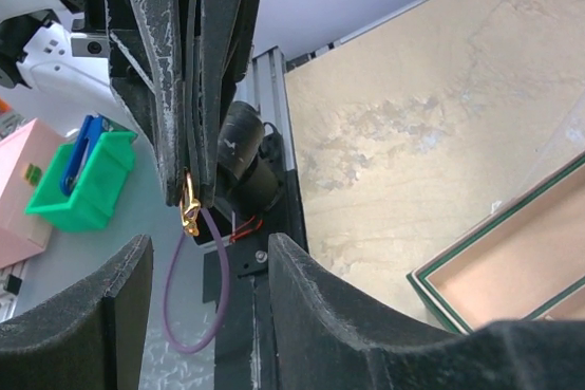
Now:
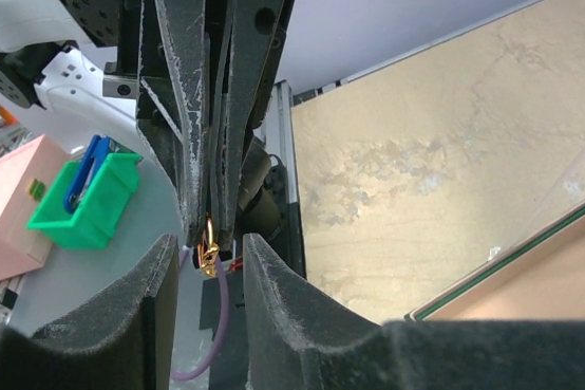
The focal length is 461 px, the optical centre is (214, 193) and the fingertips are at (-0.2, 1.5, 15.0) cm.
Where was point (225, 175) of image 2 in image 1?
[203, 125]
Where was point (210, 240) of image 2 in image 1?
[190, 195]
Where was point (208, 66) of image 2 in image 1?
[177, 7]
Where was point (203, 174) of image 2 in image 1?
[178, 126]
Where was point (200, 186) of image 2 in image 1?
[176, 138]
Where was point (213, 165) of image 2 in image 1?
[189, 115]
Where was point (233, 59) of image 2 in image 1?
out of view
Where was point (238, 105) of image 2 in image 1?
[212, 48]
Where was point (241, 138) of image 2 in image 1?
[218, 85]
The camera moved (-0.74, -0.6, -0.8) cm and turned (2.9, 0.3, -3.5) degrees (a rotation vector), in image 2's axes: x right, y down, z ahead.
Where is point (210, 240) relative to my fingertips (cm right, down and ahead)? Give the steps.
Match in image 1: (190, 195)
Lens distortion: small
Without the rotation = (190, 195) rotated by (-2.9, -0.3, 3.5) degrees = (187, 217)
Parallax in x = 187 - 210 = -23 px
Pixels from centre = 187 - 214 = -27 px
Depth = (focal length × move right - pixels from centre × move ahead) / parallax = (461 × (-0.74) - (-27) × (-0.8)) / (-23) = (-341.14 - 21.6) / (-23) = -362.74 / (-23) = 15.8 cm
Right of the camera = (x - centre x) × depth / focal length = (210 - 214) × 15.8 / 461 = -0.1 cm
Down from the camera = (y - centre y) × depth / focal length = (240 - 193) × 15.8 / 461 = 1.6 cm
From the fingertips = (right, down, depth) - fingertips = (-0.1, 1.6, 15.8) - (-0.2, 1.5, 15.0) = (0.1, 0.1, 0.8) cm
Between the fingers? yes
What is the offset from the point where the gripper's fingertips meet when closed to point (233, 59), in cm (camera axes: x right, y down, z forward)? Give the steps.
Match in image 1: out of view, so can't triangulate
Depth ≈ 15.9 cm
Right of the camera = (x - centre x) × depth / focal length = (233 - 214) × 15.9 / 461 = 0.7 cm
Down from the camera = (y - centre y) × depth / focal length = (59 - 193) × 15.9 / 461 = -4.6 cm
From the fingertips = (right, down, depth) - fingertips = (0.7, -4.6, 15.9) - (-0.2, 1.5, 15.0) = (0.9, -6.1, 0.9) cm
Between the fingers? no
